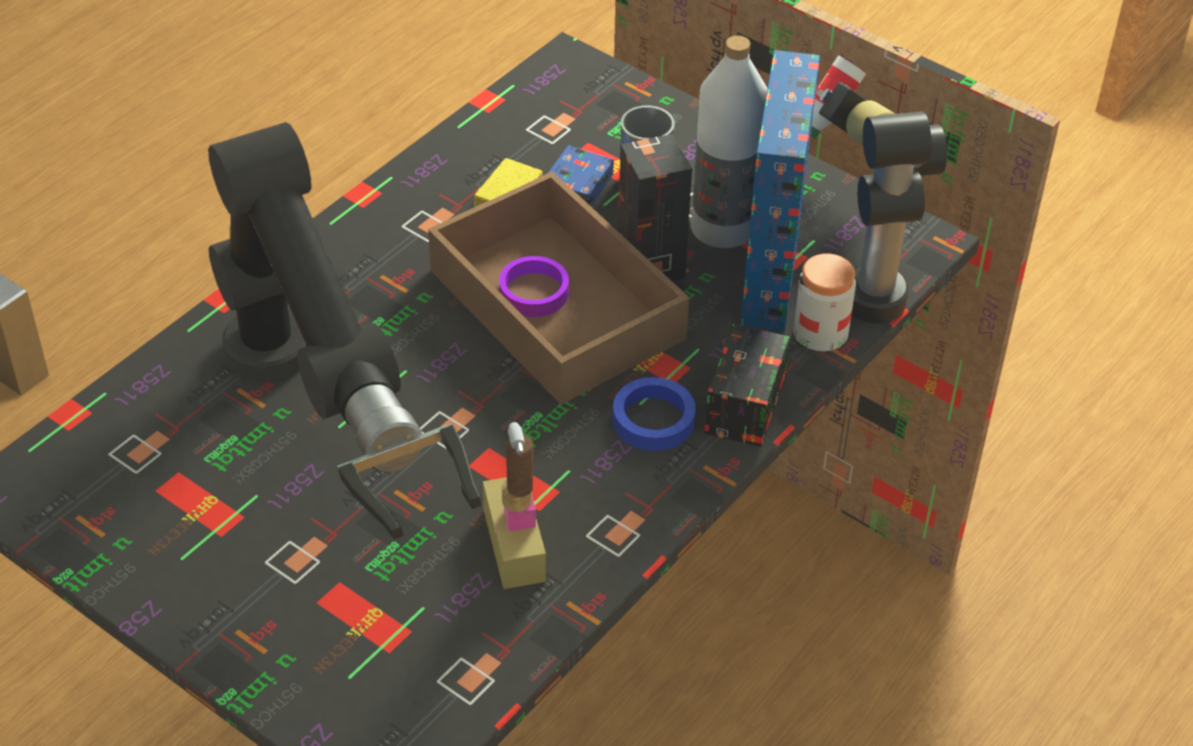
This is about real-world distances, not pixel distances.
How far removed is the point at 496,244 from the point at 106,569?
707mm

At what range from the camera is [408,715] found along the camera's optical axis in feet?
7.242

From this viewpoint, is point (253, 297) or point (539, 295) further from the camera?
point (539, 295)

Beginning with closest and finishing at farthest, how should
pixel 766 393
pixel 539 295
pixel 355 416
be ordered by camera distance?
pixel 355 416 < pixel 766 393 < pixel 539 295

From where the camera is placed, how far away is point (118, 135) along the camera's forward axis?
424.8cm

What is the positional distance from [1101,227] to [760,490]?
1.023 metres

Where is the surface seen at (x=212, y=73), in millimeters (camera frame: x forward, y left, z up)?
(4398, 838, 654)

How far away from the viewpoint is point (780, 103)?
2484 millimetres

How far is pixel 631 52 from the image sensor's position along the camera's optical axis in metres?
3.218

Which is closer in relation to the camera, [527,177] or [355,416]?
[355,416]

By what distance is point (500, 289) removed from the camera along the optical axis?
8.657ft

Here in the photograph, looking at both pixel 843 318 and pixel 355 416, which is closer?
pixel 355 416

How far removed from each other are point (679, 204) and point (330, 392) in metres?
0.589

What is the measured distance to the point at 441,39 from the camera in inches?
176.93

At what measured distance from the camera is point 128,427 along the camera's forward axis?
2493 mm

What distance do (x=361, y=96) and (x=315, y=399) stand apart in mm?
2177

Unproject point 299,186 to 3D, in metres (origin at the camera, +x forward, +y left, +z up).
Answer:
(2.267, 0.334, 0.210)

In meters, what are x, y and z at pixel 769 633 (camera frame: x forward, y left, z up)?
(3.382, -0.290, -0.437)

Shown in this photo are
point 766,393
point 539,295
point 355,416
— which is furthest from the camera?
point 539,295

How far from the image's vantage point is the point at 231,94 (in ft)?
14.266

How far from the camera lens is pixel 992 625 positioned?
11.159ft

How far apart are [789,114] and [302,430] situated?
0.716 metres

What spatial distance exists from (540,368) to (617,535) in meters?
0.266
